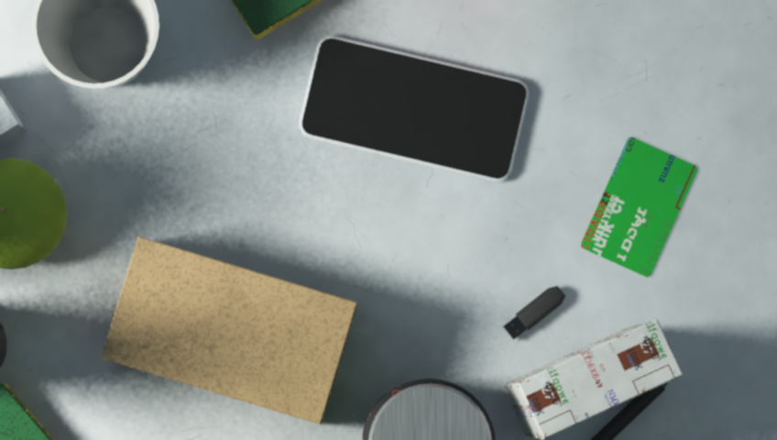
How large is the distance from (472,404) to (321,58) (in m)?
0.287

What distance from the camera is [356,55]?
6.364ft

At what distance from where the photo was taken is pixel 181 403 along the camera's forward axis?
1.930m

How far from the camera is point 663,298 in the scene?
6.365ft

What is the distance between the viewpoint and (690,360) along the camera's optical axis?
193.8cm

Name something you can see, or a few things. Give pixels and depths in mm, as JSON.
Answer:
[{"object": "phone", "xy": [414, 108], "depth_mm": 1938}, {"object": "cup", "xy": [95, 38], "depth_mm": 1942}]

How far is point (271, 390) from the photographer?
1861 millimetres

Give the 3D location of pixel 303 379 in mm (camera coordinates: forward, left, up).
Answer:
(1862, 57, -107)

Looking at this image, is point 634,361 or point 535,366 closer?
point 634,361

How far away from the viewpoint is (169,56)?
194.6cm

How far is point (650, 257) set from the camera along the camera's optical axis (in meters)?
1.941

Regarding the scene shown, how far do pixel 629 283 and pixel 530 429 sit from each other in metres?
0.157

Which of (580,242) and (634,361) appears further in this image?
(580,242)

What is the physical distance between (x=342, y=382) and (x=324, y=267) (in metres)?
0.081

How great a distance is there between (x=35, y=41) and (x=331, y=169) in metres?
0.235

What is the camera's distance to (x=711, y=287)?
6.369 feet

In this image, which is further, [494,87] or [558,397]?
[494,87]

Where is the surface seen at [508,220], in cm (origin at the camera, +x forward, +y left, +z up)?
(194.2, -8.4, 0.0)
